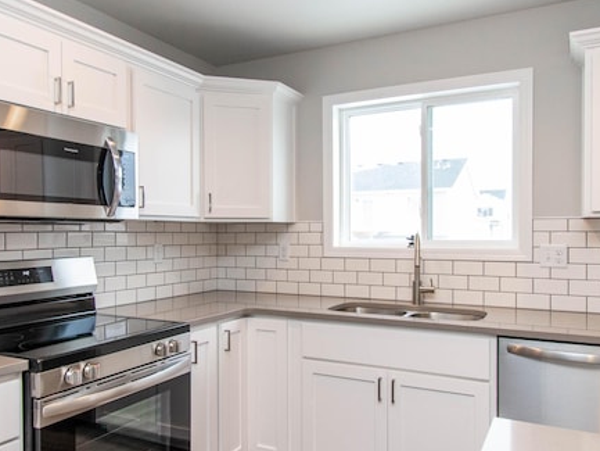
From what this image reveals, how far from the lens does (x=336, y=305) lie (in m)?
2.91

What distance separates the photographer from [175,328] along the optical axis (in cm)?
219

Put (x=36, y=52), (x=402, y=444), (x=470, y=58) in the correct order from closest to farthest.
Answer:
1. (x=36, y=52)
2. (x=402, y=444)
3. (x=470, y=58)

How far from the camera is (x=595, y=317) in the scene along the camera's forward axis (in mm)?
2542

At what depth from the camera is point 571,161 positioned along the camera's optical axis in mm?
2713

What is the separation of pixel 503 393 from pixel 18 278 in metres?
2.08

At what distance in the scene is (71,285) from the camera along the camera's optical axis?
93.7 inches

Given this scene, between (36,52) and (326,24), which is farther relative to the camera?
(326,24)

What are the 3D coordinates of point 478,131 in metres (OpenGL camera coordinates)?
(0.99, 0.52, -3.03)

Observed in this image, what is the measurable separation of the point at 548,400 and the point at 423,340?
0.53 metres

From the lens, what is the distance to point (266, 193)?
311cm

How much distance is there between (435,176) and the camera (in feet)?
10.3

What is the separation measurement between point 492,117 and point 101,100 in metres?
2.04

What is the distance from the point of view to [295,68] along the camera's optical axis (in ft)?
11.2

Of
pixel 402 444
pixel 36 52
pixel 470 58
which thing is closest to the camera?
pixel 36 52

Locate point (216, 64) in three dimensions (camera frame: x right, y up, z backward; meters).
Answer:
(-0.57, 1.10, -3.63)

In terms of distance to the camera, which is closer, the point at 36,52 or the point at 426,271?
the point at 36,52

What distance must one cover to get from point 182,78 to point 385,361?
1768 mm

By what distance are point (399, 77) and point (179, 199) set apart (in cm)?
144

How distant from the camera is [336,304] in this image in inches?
116

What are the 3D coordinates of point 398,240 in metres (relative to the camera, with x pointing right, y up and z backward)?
(0.58, -0.09, -3.19)

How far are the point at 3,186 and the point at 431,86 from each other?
2232mm

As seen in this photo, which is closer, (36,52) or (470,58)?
(36,52)
